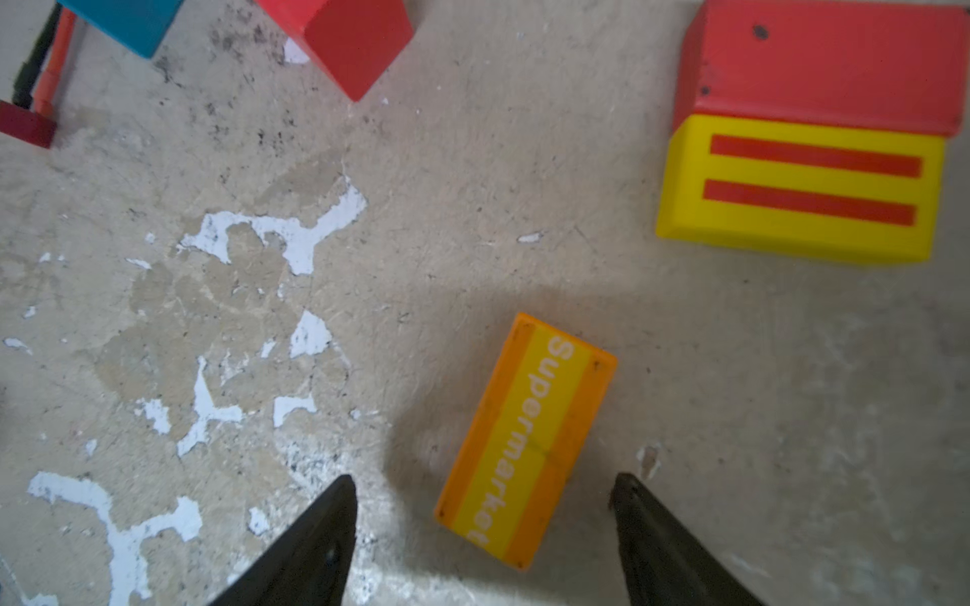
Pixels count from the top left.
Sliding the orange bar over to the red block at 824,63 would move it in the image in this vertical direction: up.
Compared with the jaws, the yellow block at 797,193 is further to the right in the image.
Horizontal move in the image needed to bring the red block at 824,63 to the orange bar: left.
